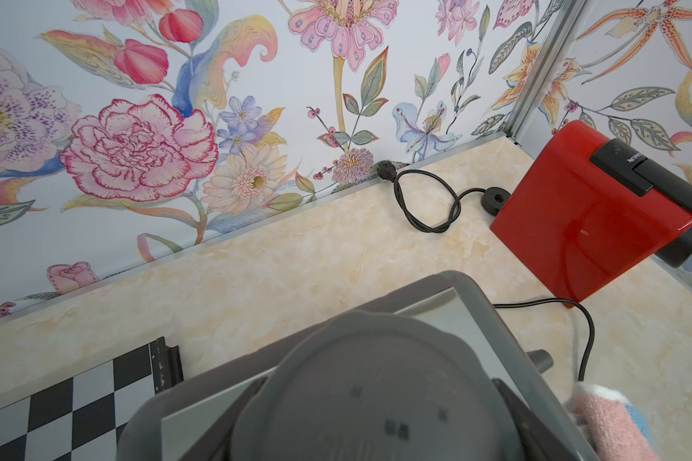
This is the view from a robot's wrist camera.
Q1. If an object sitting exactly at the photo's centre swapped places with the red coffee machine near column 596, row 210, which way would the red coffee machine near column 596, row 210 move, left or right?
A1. left

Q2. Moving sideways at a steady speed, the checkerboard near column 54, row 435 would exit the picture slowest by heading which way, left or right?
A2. right

